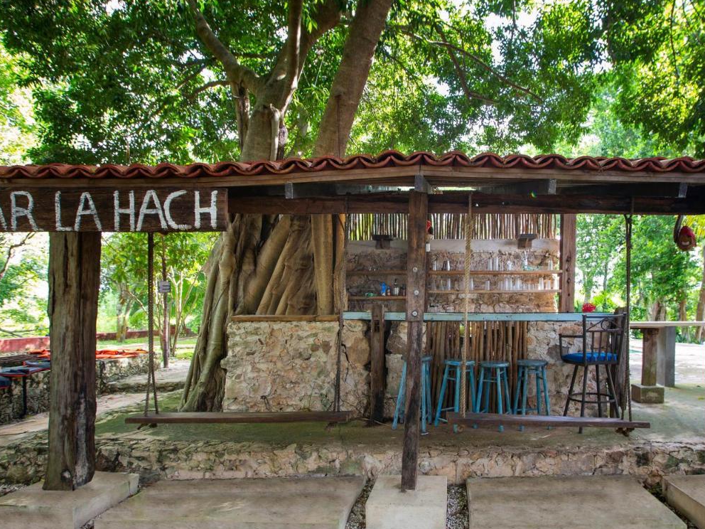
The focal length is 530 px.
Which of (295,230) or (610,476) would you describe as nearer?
(610,476)

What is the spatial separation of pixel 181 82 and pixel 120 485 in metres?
6.84

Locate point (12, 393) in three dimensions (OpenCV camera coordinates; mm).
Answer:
(-4604, 1742, 7391)

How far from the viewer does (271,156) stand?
7.10 meters

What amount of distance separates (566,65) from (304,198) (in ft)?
21.9

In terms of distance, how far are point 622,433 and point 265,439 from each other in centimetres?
343

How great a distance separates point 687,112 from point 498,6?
3.66 meters

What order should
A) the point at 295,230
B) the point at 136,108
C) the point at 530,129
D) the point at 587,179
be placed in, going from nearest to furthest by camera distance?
the point at 587,179
the point at 295,230
the point at 136,108
the point at 530,129

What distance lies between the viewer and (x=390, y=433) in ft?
17.3

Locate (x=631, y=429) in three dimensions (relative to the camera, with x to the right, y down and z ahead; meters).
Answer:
(2.56, 1.51, 4.78)

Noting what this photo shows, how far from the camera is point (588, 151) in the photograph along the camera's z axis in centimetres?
2365

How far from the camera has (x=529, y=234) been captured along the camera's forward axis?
832 centimetres

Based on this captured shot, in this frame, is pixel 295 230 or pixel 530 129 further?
pixel 530 129

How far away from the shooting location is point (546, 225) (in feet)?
28.1

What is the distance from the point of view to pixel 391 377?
19.2 ft

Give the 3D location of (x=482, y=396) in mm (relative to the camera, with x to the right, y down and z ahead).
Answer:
(1441, 1449, 5787)

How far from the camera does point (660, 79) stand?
8.80 metres

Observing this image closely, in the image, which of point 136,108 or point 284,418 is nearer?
point 284,418

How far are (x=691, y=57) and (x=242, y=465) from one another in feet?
29.2

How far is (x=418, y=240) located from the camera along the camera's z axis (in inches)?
157

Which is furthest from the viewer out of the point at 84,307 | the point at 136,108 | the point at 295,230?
the point at 136,108

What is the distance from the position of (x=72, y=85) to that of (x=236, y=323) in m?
5.18

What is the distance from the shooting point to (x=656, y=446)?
4574mm
